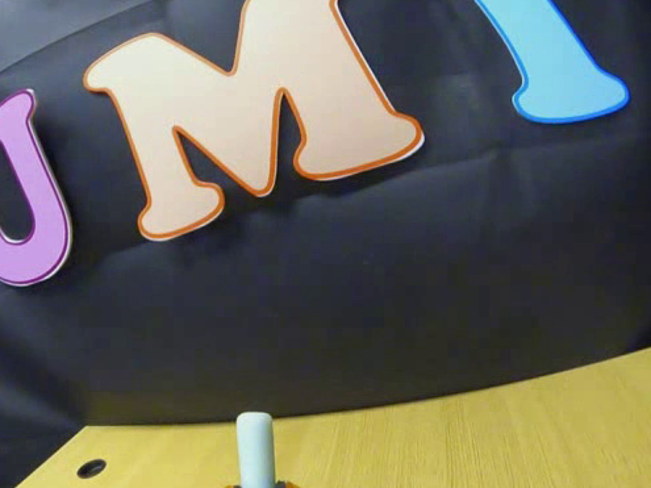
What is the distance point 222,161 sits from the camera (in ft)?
1.597

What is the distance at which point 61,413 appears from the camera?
56.9 cm

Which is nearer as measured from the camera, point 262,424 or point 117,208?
point 262,424

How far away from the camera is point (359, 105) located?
1.513ft

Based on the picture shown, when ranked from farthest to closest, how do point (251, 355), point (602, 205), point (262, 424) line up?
point (251, 355), point (602, 205), point (262, 424)

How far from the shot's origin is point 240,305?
1.736ft

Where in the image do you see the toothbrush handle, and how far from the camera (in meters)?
(255, 454), 0.122 meters

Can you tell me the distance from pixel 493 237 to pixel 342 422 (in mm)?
333

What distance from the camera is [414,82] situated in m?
0.452

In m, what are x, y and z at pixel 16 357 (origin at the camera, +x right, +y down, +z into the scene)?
(-0.507, 0.196, 0.533)

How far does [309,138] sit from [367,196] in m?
0.100

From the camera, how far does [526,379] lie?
50.6 cm

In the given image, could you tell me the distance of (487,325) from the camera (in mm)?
497

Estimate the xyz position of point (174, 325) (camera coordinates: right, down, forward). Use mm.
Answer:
(-209, 126, 545)

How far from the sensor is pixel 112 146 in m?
0.497

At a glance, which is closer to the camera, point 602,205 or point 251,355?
point 602,205

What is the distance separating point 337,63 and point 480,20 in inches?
7.83

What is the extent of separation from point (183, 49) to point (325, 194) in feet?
0.912
